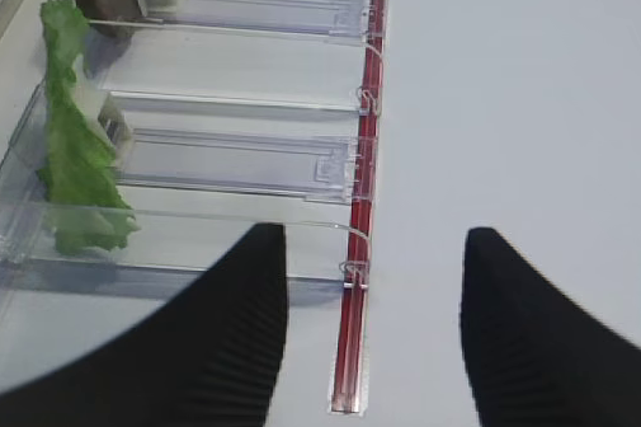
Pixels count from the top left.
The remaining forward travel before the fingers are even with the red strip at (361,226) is 0.173 m.
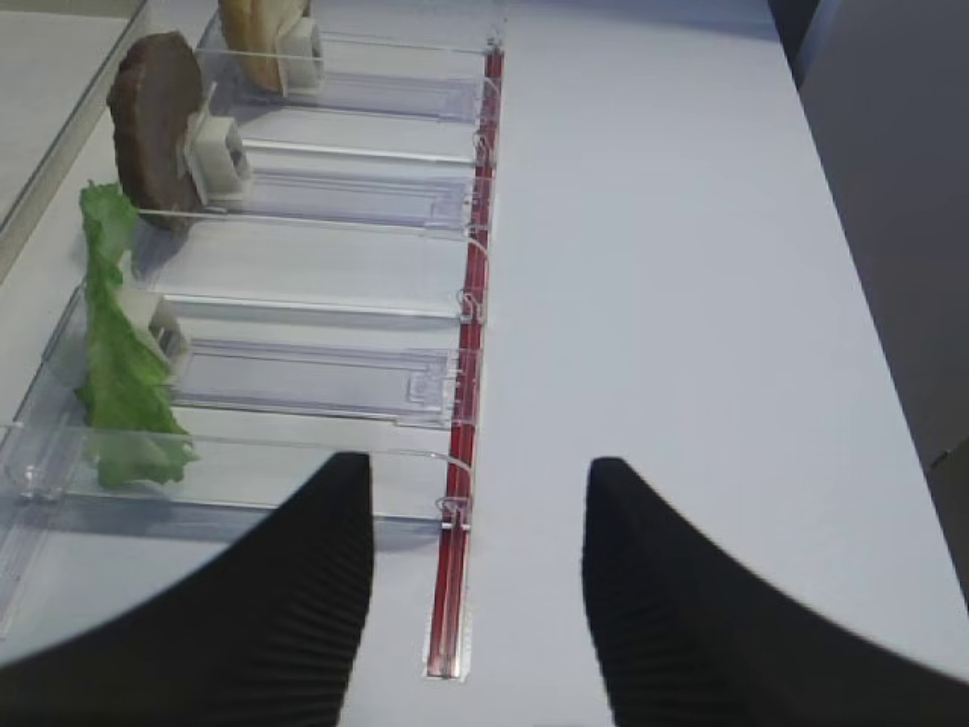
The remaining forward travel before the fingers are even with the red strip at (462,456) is 0.172 m.
